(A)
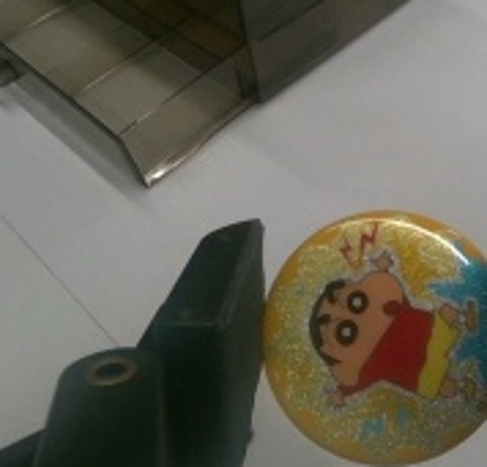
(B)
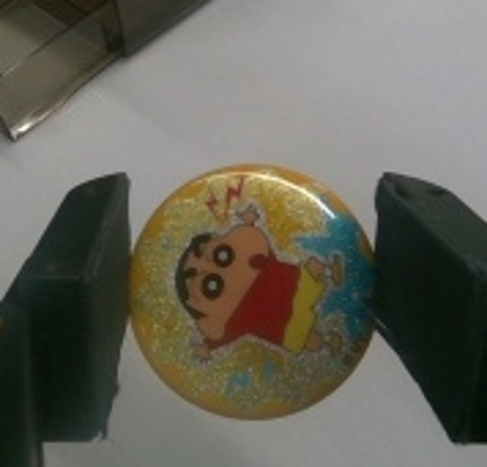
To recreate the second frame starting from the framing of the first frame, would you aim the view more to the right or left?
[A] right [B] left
A

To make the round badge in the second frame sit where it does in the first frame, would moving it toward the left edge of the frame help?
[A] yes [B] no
B

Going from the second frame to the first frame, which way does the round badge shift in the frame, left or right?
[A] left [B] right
B

